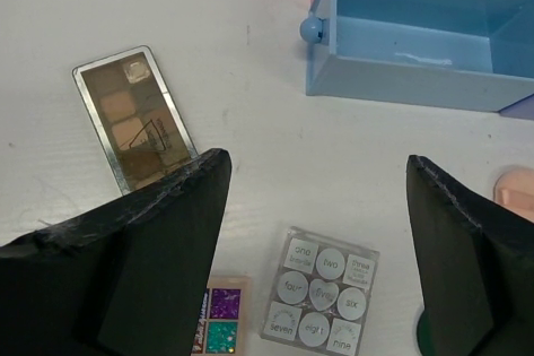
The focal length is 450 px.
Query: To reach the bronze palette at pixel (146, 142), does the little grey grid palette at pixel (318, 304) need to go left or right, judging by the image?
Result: left
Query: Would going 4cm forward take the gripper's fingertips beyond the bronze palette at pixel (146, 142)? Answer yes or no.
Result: no
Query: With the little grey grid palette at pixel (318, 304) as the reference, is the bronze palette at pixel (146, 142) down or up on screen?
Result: up
